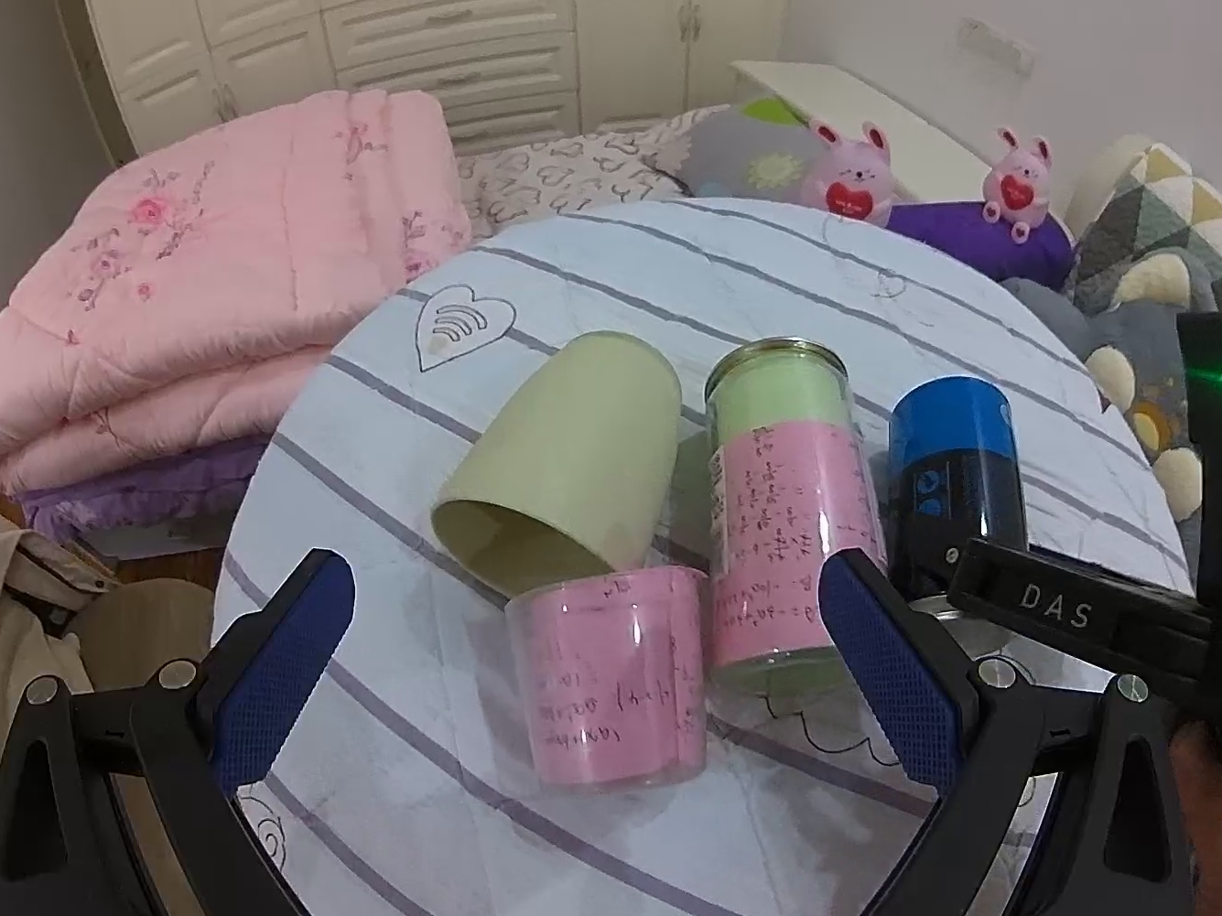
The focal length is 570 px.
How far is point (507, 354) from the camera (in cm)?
31.4
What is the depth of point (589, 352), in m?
0.23
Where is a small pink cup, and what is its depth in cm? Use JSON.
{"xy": [607, 654], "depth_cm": 15.3}
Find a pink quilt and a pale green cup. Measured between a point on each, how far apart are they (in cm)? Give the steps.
Pink quilt: pixel (221, 262), depth ~ 69.4 cm
Pale green cup: pixel (556, 493), depth ~ 17.6 cm
Offset in the image plane ~ 57.1 cm
Depth offset = 69.4 - 17.6 = 51.8 cm
Straight-line distance = sqrt(offset in the image plane**2 + depth offset**2) = sqrt(57.1**2 + 51.8**2) = 77.1 cm
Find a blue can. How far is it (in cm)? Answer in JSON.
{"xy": [953, 447], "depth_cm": 19.5}
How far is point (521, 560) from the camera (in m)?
0.23
